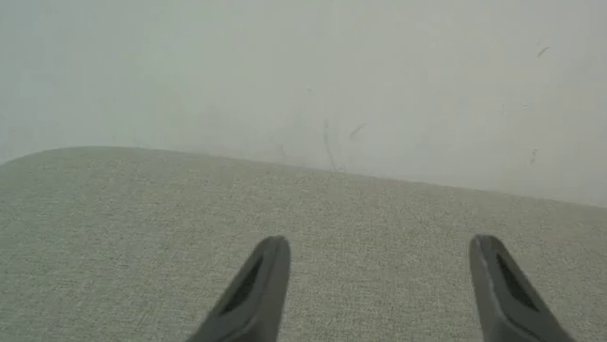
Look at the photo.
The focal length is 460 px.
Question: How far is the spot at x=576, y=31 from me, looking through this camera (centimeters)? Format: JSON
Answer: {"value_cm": 47.1}

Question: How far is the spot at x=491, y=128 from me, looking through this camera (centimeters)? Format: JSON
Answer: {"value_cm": 54.4}

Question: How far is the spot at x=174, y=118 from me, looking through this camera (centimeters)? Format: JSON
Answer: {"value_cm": 63.1}

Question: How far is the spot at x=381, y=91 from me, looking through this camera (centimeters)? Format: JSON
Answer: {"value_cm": 55.4}

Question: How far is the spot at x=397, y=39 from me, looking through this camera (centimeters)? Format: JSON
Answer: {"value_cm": 52.2}

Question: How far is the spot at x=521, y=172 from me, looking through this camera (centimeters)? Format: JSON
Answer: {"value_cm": 56.1}

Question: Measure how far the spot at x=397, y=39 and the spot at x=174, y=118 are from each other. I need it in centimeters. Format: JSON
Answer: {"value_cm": 29.9}

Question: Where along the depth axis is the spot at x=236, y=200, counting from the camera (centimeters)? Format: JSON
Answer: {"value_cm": 39.2}

